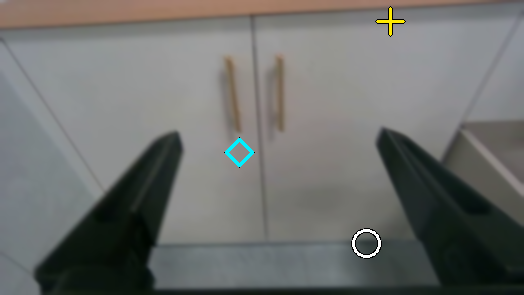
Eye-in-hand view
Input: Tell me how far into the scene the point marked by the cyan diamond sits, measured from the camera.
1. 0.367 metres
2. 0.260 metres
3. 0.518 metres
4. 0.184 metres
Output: 3.
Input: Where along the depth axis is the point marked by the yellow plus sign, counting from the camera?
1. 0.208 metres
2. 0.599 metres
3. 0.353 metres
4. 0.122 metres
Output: 3.
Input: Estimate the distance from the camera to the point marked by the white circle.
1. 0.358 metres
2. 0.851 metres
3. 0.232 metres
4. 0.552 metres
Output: 2.
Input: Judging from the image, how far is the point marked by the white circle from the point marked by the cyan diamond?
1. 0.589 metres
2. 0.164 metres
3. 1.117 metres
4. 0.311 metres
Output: 1.
